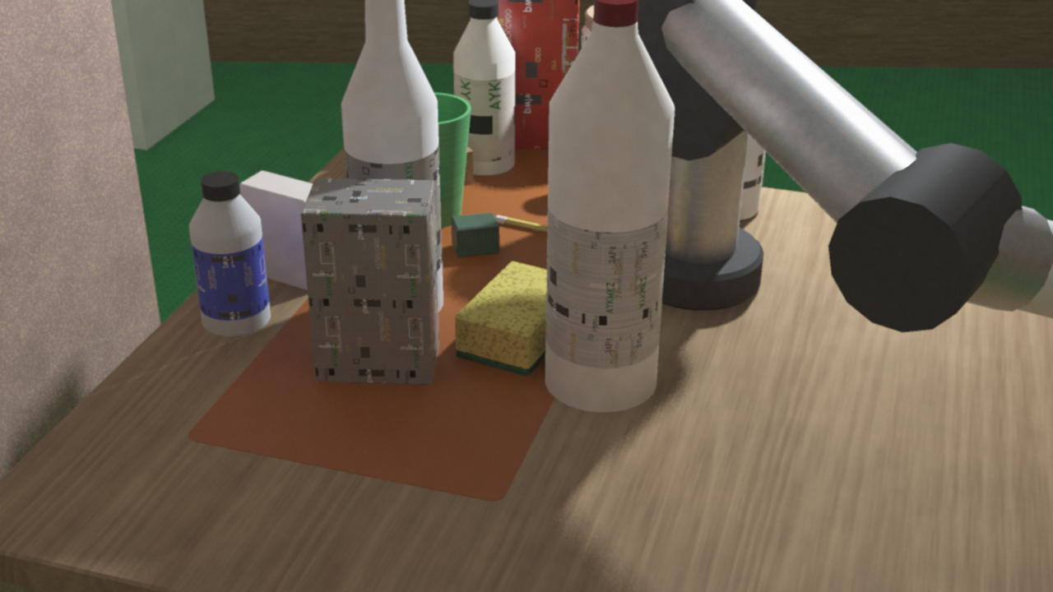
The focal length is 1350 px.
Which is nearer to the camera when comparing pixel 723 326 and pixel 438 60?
pixel 723 326

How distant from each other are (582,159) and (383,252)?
0.173 meters

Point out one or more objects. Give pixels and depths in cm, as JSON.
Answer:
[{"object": "block", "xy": [475, 234], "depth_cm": 123.0}, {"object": "bottle", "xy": [229, 259], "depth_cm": 108.6}]

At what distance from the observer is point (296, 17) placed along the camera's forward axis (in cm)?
401.6

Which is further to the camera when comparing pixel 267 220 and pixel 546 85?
pixel 546 85

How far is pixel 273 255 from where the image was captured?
1.187 m

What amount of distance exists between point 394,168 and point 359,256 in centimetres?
9.4

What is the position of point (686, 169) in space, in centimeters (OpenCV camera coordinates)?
(13.3, -10.5, 112.4)

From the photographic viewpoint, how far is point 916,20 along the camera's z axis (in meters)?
4.010

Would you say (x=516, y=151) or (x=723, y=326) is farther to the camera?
(x=516, y=151)

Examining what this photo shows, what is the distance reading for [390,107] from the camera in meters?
1.041

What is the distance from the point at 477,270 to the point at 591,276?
10.37 inches

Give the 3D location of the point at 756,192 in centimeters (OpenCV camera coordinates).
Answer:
(22.1, -9.9, 129.7)

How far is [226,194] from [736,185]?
0.421 m

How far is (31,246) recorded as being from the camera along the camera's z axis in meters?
1.440

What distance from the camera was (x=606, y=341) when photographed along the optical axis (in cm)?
99.8

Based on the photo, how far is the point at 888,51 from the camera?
405.8cm

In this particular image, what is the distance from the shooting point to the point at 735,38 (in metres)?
0.988
